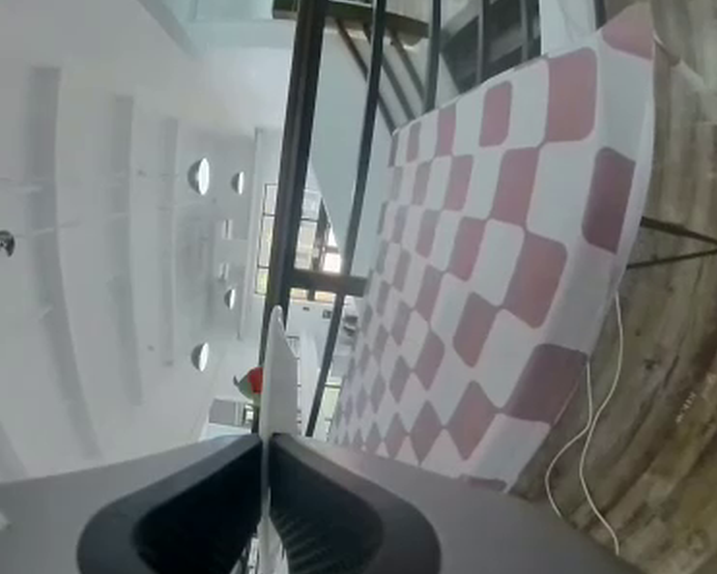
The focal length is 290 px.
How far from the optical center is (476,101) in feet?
1.368

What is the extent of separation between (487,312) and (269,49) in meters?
3.633

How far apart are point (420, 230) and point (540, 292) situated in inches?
12.63

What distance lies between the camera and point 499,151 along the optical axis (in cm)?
37.2

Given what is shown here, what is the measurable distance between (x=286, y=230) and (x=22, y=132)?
3511 millimetres

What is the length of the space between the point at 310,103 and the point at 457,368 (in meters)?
0.793

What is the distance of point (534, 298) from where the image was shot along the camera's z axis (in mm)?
304

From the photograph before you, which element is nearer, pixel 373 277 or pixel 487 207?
pixel 487 207

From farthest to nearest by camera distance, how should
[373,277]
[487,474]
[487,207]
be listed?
[373,277] > [487,207] > [487,474]

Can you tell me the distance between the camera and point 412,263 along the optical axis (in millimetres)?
610

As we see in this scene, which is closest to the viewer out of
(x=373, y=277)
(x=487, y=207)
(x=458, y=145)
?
(x=487, y=207)

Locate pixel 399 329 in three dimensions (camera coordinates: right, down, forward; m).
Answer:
(0.087, 0.089, 0.633)

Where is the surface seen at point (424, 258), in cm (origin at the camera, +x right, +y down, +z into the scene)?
(12.4, -5.4, 56.6)

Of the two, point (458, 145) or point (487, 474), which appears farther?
point (458, 145)

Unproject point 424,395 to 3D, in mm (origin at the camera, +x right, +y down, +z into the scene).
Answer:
(115, 179, 488)

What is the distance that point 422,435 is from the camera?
0.460m

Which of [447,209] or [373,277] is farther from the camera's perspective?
[373,277]

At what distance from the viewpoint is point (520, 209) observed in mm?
335

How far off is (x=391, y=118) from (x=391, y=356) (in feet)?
7.162

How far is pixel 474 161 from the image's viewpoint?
1.404 feet

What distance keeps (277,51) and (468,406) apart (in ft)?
12.376

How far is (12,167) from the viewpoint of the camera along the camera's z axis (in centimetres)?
150.9

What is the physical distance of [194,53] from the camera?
7.898 ft
